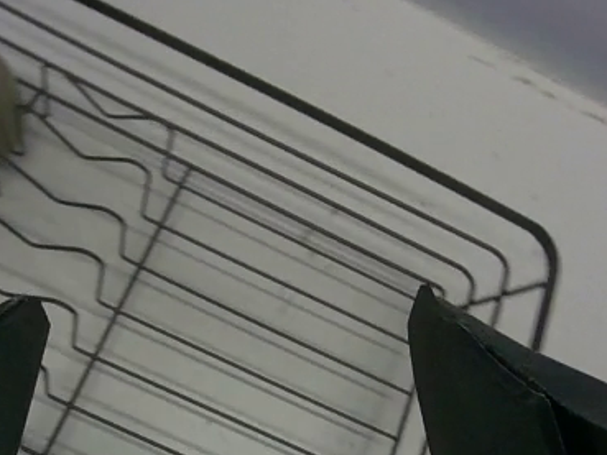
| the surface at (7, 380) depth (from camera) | 12.3 centimeters |
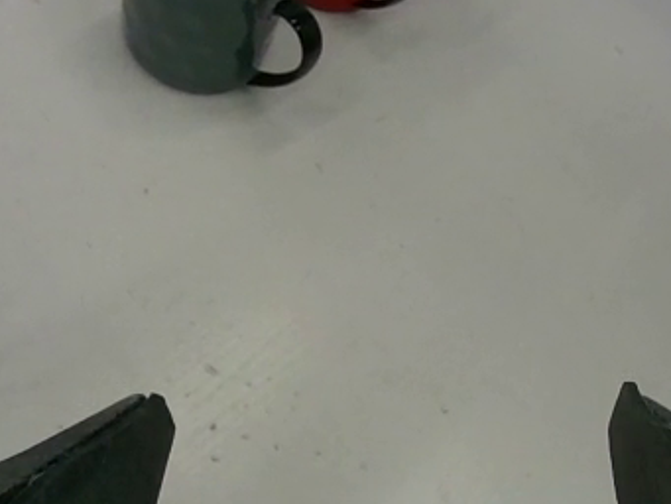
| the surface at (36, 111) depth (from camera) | 43.0 centimeters |
